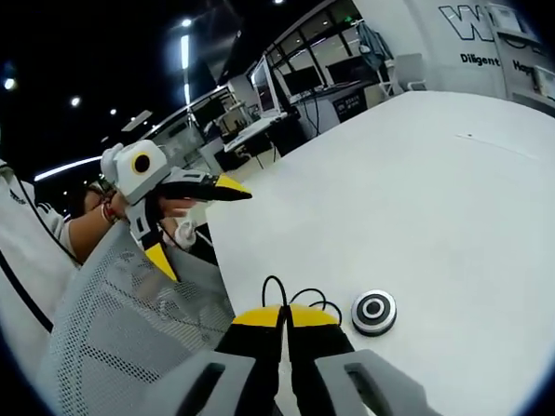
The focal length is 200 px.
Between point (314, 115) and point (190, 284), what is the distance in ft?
7.126

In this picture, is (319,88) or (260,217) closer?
(260,217)

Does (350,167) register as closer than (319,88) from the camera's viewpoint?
Yes

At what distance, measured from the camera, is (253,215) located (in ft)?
1.353

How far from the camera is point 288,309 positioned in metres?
0.098

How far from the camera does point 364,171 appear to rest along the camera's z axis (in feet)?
1.167

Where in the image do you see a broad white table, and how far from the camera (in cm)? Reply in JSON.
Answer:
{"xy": [418, 189], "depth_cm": 24.9}

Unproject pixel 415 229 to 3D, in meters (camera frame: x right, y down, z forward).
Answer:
(0.172, 0.026, 0.202)

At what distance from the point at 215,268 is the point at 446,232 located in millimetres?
366

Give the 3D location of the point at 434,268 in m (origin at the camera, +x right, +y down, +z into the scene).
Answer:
(0.165, 0.063, 0.152)

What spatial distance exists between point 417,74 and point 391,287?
2.320m

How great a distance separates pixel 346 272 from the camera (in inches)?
8.25

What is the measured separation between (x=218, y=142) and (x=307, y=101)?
2187 millimetres

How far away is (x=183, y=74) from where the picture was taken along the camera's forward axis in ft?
10.582

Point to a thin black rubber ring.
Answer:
(265,282)

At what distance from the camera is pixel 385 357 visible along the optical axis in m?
0.114

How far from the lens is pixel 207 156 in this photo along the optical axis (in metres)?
3.713

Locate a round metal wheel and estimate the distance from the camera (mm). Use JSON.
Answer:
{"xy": [375, 312], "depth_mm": 139}

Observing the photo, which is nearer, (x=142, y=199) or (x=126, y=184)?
(x=126, y=184)

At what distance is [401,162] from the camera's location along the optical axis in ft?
1.053
